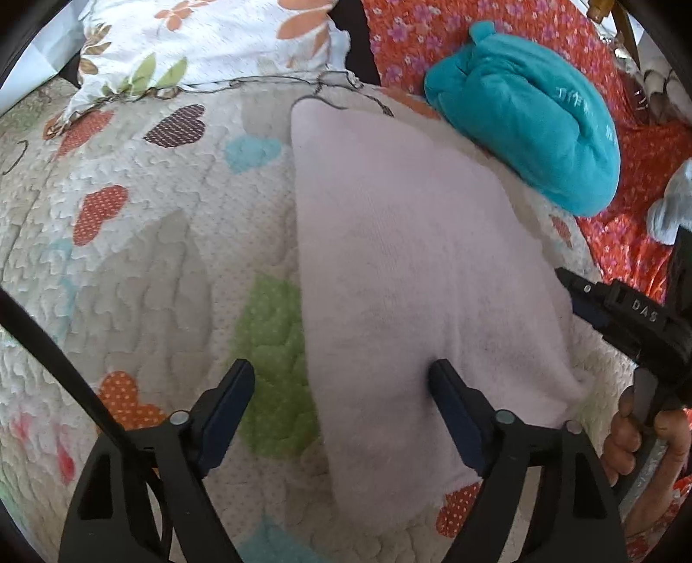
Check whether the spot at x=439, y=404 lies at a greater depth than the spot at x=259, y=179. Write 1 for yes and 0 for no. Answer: 0
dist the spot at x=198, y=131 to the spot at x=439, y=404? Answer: approx. 0.279 metres
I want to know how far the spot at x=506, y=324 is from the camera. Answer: approx. 0.120 metres
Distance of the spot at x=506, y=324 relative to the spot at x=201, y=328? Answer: approx. 0.160 metres
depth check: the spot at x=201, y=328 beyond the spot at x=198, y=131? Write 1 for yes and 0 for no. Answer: 0
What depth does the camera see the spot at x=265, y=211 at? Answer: approx. 0.166 metres
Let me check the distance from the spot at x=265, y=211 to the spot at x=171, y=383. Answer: approx. 0.120 metres
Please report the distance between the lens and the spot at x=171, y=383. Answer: approx. 0.107 metres
